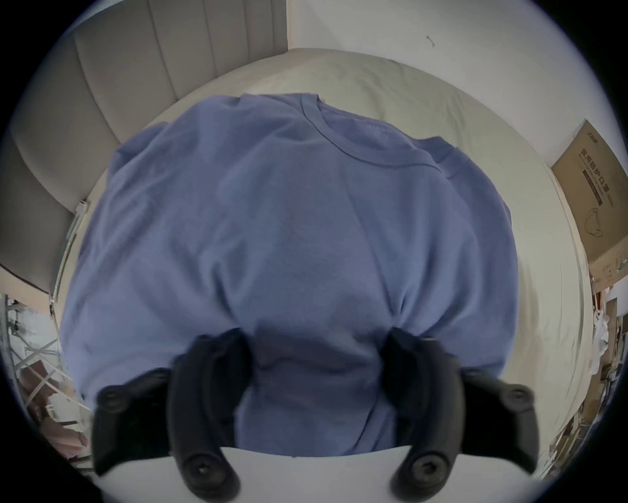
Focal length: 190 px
### Pixel [238, 285] or pixel [383, 102], farther from camera?
(A) pixel [383, 102]
(B) pixel [238, 285]
(A)

### Pixel [232, 191] or pixel [387, 331], farther from camera?
(A) pixel [387, 331]
(B) pixel [232, 191]
(B)

### Compute the depth of pixel [190, 236] in camera coordinates.
(A) 13.5cm
(B) 9.1cm
(A)

### quick q: pixel [252, 196] under 30cm from the cam?
(A) Yes
(B) No
(A)

